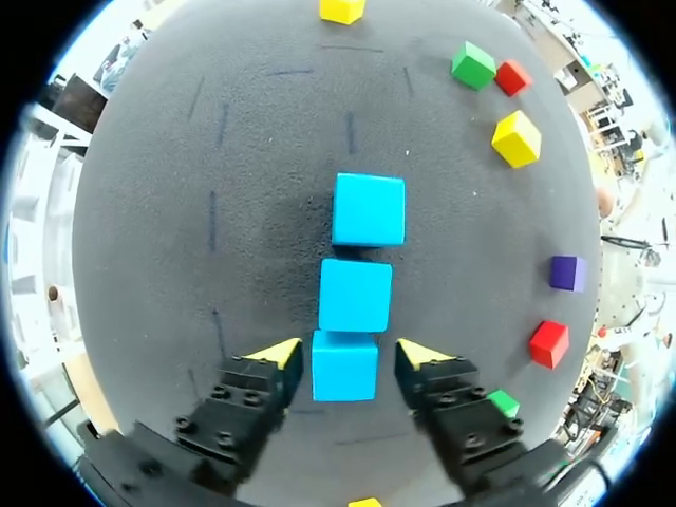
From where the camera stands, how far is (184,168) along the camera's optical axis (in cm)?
10.8

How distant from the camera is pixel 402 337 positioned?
0.412 feet

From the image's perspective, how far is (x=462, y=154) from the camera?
0.13 metres

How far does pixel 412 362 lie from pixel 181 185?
0.539ft

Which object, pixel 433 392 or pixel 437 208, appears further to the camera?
pixel 437 208

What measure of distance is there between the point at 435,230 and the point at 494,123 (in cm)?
12.2

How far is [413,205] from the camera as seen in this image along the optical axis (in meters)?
0.12

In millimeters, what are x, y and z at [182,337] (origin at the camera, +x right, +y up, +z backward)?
(-110, -52, -110)

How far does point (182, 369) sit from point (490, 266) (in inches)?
9.01

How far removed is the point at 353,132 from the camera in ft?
0.39

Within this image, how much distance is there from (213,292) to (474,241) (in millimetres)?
167

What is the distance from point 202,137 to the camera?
0.358 ft

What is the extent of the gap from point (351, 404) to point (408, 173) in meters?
0.15

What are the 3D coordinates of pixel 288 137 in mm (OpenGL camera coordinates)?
(-36, 72, -116)

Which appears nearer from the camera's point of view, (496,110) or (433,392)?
(433,392)

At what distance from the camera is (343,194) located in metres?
0.09

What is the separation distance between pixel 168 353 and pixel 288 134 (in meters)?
0.17

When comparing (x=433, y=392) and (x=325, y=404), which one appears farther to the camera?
(x=325, y=404)

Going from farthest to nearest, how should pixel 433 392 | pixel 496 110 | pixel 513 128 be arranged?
1. pixel 496 110
2. pixel 513 128
3. pixel 433 392

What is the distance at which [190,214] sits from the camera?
0.362 ft

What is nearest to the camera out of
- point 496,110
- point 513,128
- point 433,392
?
point 433,392

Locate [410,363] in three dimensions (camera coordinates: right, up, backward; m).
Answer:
(0.026, -0.044, -0.083)

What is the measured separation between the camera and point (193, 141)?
108mm
